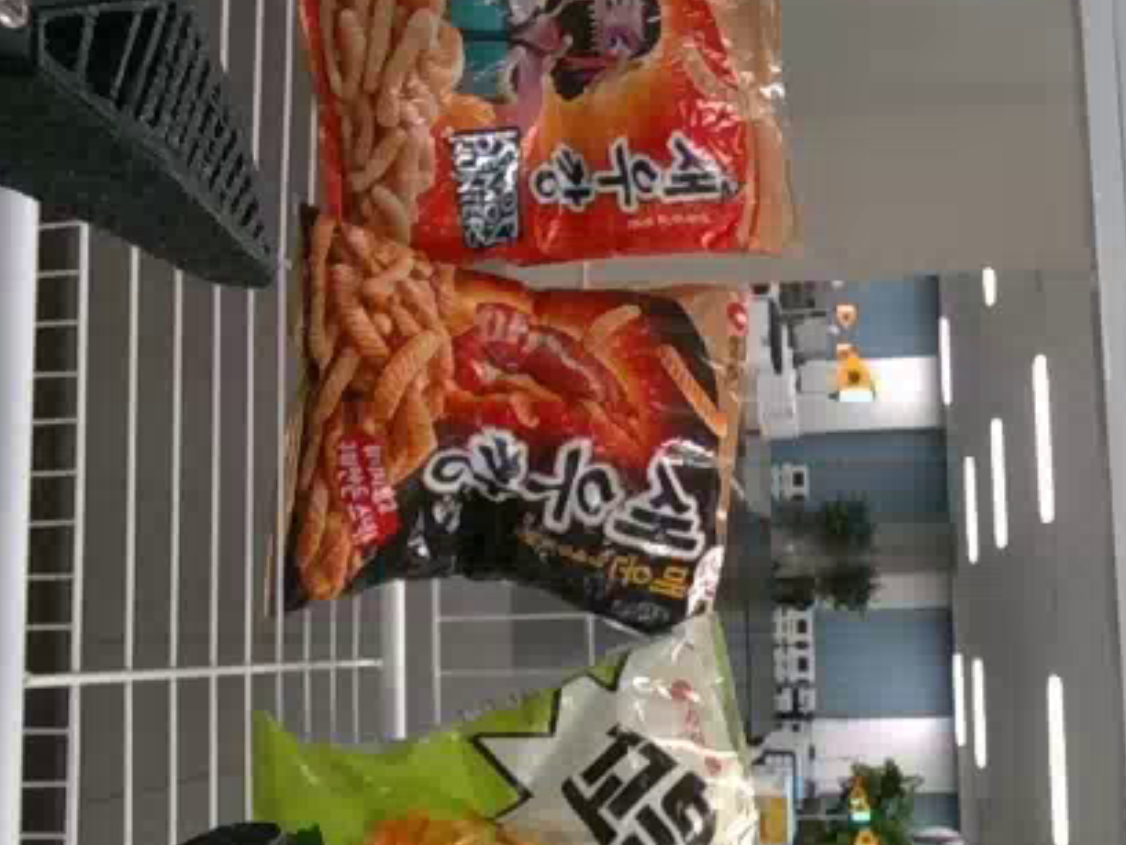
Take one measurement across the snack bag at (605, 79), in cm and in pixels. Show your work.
Real size ≈ 20.2 cm
Opposite edges: (315, 79), (780, 79)
Apparent size = 780 − 315 = 465 px
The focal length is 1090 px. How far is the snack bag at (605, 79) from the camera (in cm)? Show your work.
Distance from the camera = focal length × real size ÷ apparent size = 1090 × 20.2 ÷ 465 = 47.4 cm
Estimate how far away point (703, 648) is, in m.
0.482
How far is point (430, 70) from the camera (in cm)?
45.3
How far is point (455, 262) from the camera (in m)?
0.495
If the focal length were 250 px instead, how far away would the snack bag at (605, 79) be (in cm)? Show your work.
Distance from the camera = focal length × real size ÷ apparent size = 250 × 20.2 ÷ 465 = 10.9 cm
